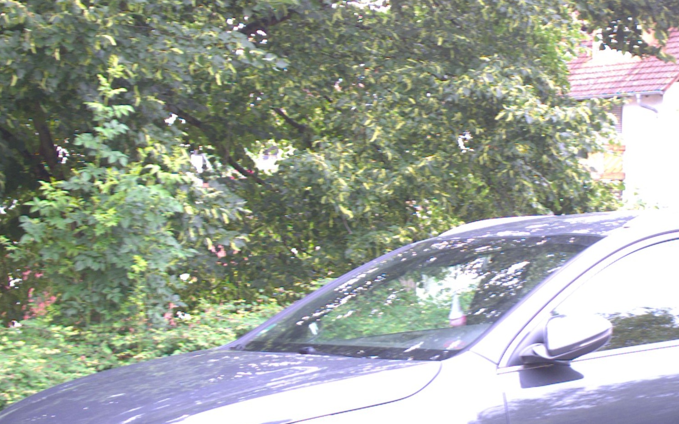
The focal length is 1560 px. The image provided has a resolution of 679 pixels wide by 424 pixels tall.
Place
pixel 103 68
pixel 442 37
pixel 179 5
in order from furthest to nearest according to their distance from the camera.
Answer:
pixel 442 37
pixel 179 5
pixel 103 68

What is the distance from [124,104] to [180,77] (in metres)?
0.32

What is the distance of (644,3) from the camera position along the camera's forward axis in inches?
409

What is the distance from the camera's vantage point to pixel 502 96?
30.3ft

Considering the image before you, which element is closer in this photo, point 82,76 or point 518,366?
point 518,366

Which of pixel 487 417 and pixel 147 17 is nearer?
pixel 487 417

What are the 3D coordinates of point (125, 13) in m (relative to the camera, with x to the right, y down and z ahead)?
(-1.08, -0.99, 7.90)

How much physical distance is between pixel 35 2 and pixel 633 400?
4.76m

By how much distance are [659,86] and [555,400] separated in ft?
142

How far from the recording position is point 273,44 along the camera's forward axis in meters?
10.4

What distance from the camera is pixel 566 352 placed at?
466 cm

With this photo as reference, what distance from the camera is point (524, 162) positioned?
30.3 ft

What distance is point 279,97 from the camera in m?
9.71

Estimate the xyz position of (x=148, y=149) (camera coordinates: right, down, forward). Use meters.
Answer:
(-1.01, -0.33, 8.25)

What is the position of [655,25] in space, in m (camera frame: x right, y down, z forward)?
(2.12, -1.25, 10.47)

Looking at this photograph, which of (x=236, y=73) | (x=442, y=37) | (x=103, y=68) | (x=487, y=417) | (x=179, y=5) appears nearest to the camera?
(x=487, y=417)

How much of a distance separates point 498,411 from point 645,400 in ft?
1.80

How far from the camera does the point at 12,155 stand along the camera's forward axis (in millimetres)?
10185

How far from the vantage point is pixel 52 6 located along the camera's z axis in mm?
8117

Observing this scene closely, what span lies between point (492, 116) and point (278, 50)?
4.55ft

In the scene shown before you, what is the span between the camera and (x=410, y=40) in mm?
9867

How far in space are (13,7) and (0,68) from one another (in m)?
0.70

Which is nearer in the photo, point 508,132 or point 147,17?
point 147,17
